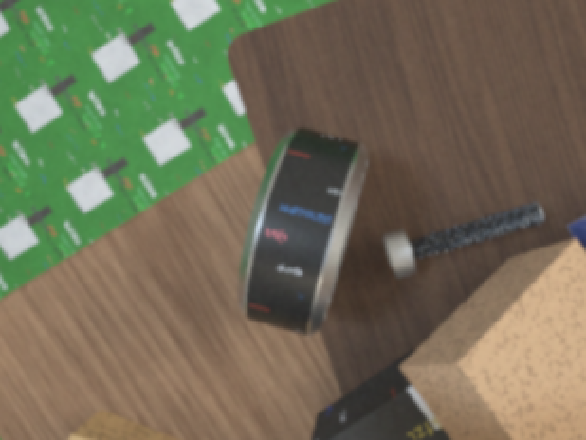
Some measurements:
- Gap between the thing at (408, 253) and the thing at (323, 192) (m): 0.016
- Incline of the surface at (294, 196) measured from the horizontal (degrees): 22
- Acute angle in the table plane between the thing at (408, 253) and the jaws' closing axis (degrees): 18
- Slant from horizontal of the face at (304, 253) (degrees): 3
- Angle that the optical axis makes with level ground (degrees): 81
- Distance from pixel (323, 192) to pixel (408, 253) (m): 0.073
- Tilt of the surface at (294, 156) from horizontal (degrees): 45
